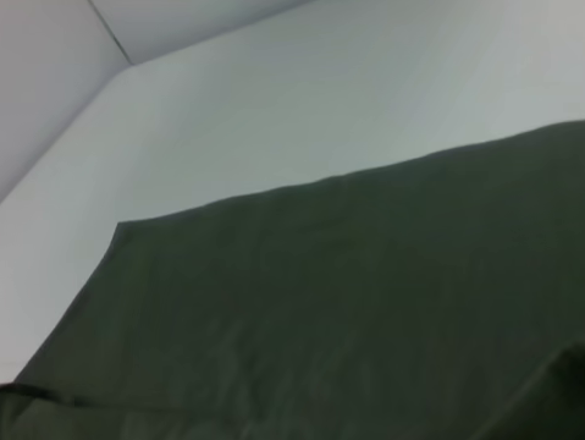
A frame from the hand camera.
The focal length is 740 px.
**Question:** What's the 3D distance the surface at 326,269 to the surface at 451,356, in inches?
**Answer:** 5.4

**Question:** Give me the range from the camera to the surface at 163,87. I need it in inches.
**Answer:** 40.3

**Question:** distance from camera to the surface at 50,375, in inches?
**Answer:** 23.3

